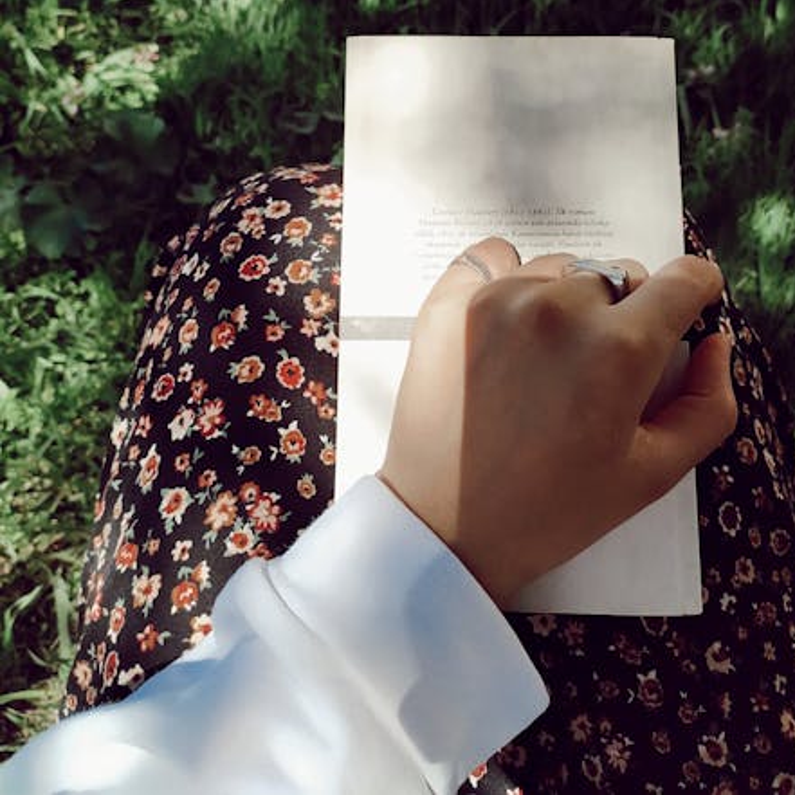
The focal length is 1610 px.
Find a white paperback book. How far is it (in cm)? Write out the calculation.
Pixel: (530, 193)
Edges: (466, 36), (590, 610)
Size in the image = √((590 − 466)² + (610 − 36)²) = 587 px
Actual size ≈ 20.0 cm
Depth = focal length × actual size ÷ size in the image = 1610 × 20.0 ÷ 587 = 54.9 cm
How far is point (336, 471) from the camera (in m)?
0.515
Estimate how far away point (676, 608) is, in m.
0.502
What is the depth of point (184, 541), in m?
0.502
